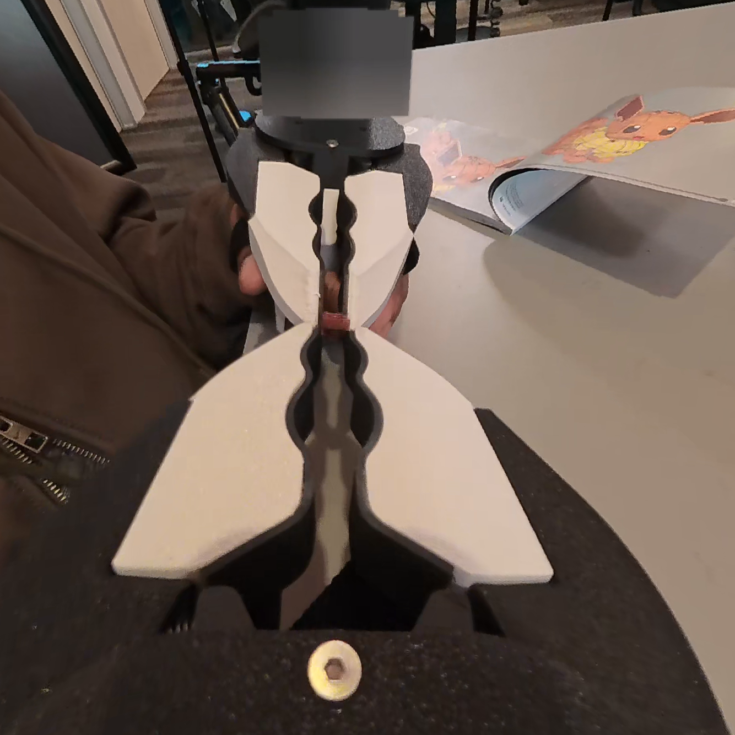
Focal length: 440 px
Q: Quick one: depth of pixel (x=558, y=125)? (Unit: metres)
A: About 0.446 m
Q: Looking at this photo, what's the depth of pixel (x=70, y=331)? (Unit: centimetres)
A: About 25.0 cm
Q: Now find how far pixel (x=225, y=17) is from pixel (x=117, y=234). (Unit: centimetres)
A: About 428.4 cm
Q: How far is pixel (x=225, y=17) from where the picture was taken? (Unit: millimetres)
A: About 3507 mm
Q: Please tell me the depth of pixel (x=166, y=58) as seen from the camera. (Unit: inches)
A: About 139.3 in
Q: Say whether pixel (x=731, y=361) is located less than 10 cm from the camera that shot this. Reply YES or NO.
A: NO
